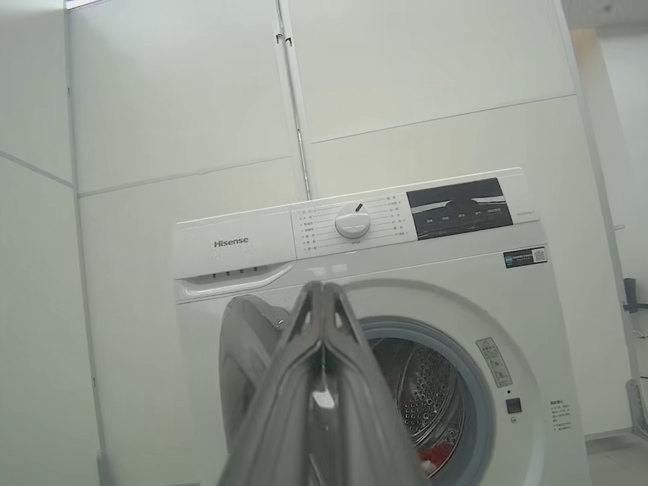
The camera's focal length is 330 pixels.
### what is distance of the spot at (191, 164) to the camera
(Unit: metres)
~1.026 m

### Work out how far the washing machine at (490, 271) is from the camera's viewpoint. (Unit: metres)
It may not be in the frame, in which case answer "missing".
~0.470 m

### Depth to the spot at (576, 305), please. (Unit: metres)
~0.976 m

